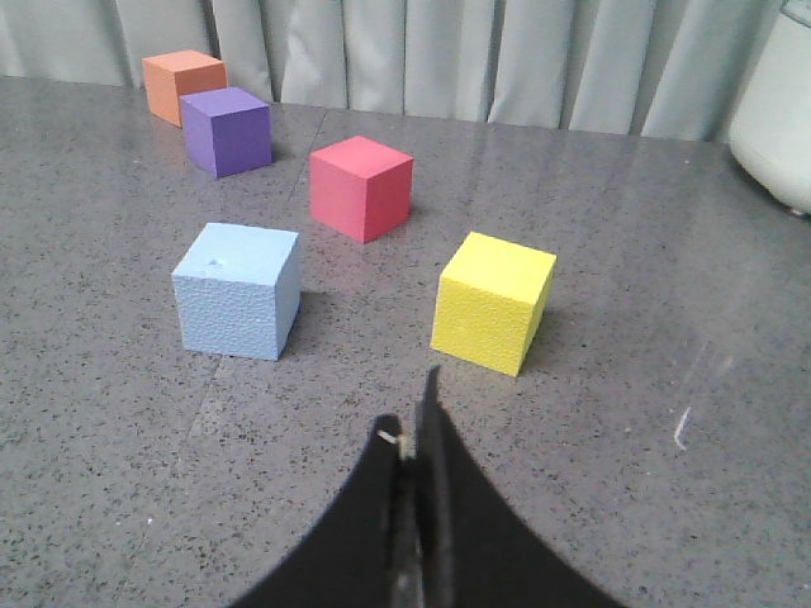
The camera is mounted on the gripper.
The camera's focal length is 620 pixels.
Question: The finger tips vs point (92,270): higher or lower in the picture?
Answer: Lower.

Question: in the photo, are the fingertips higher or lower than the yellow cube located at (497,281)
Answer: Lower.

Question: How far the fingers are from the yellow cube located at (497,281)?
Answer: 10.6 in.

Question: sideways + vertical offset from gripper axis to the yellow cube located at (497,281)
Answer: 2.1 in right, 2.2 in down.

